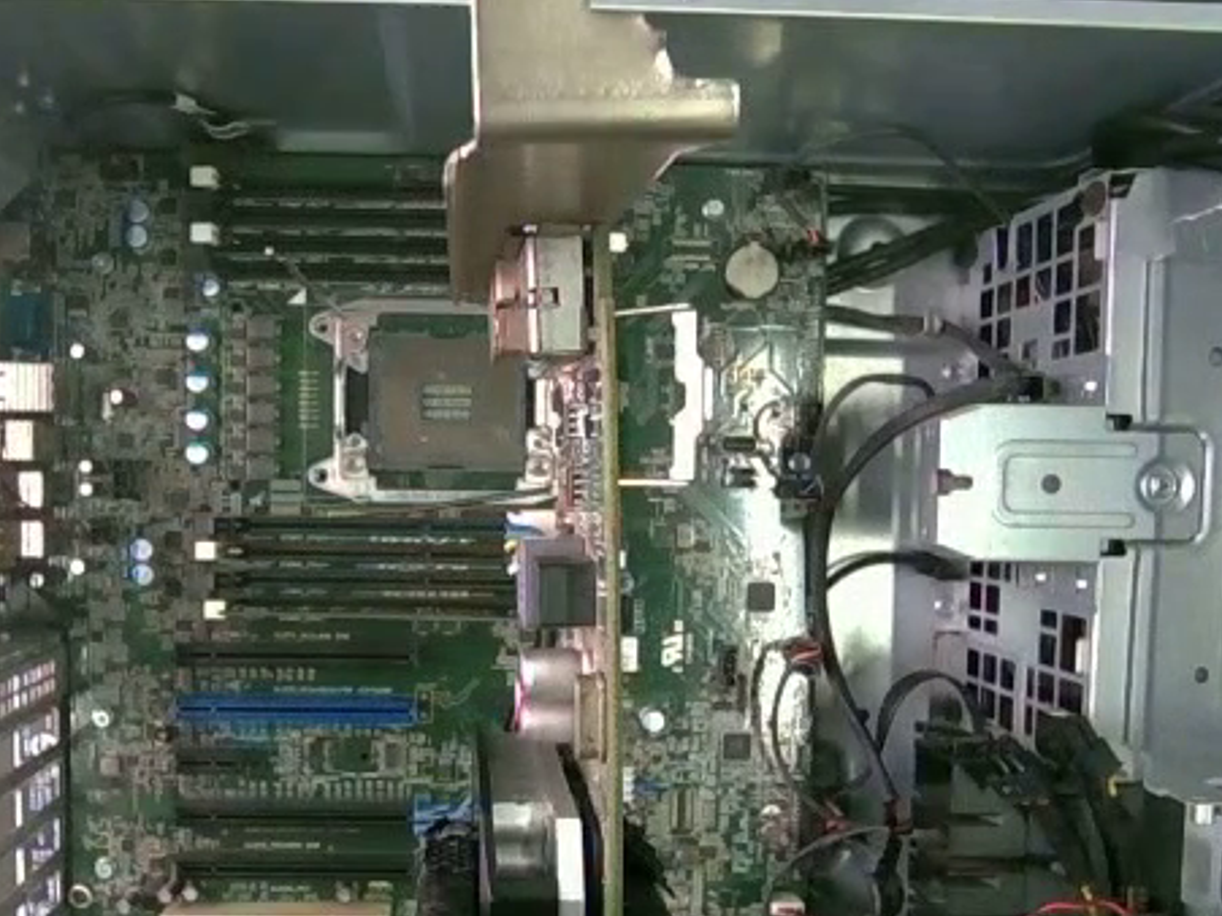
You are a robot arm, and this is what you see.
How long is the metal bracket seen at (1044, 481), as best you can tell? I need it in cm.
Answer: Around 8.3 centimeters
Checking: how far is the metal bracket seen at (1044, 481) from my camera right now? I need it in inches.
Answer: Around 12.9 inches
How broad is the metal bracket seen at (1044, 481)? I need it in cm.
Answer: Around 4.8 centimeters
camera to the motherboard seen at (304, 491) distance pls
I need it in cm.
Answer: Around 40.1 centimeters
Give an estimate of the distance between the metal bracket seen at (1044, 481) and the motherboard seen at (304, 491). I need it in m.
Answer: Around 0.251 meters
